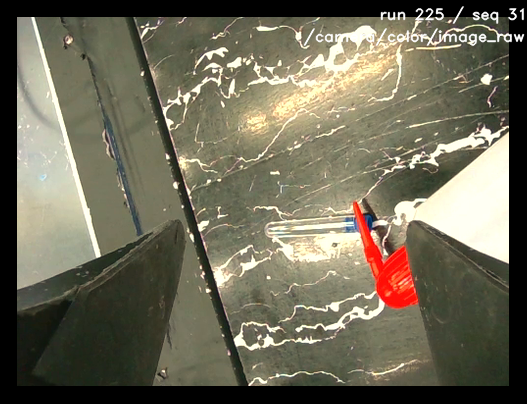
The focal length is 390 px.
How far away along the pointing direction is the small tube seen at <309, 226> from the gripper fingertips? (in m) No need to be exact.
Along where the gripper points, the separation between its tips and the small tube seen at <309, 226> is 0.08 m.
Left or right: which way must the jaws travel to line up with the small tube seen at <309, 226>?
Measured against the claw, the small tube seen at <309, 226> lies right.
